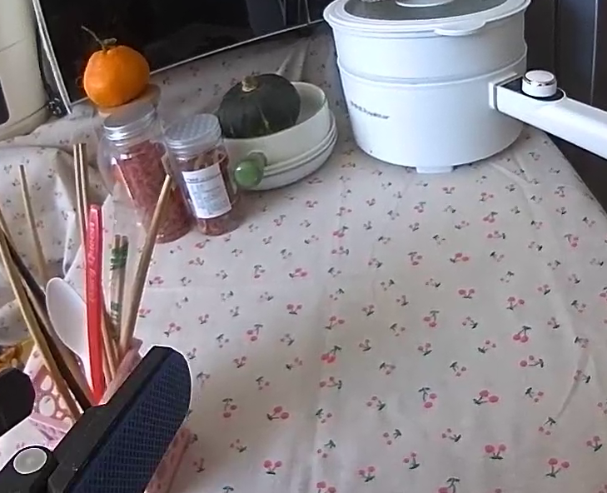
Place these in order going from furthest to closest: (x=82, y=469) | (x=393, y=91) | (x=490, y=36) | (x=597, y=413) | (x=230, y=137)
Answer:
(x=230, y=137), (x=393, y=91), (x=490, y=36), (x=597, y=413), (x=82, y=469)

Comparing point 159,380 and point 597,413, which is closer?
point 159,380

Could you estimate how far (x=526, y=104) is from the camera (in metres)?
0.447

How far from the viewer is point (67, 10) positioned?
1.901ft

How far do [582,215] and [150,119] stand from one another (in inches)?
17.36

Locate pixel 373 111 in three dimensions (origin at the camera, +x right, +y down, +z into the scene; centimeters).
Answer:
(7.4, -14.6, 54.0)

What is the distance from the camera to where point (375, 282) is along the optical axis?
453 millimetres

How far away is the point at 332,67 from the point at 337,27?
310 millimetres

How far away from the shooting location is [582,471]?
0.266m

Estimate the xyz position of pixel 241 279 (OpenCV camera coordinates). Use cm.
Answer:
(-6.1, 3.2, 49.3)

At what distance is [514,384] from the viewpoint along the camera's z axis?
1.103 ft

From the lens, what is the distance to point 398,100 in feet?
1.664

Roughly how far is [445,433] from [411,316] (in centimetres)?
11.6

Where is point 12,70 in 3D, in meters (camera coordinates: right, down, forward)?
(-0.451, -0.245, 0.652)

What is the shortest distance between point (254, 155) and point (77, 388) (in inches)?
12.32

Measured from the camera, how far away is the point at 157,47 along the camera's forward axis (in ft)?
2.157

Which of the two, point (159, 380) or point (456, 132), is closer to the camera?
point (159, 380)

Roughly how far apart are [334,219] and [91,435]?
1.509 feet

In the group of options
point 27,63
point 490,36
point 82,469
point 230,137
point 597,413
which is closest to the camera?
point 82,469

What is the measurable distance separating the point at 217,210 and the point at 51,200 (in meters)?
0.337

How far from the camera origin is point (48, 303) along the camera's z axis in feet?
1.019

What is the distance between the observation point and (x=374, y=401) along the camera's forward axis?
1.173 feet

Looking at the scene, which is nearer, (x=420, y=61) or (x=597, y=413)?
(x=597, y=413)
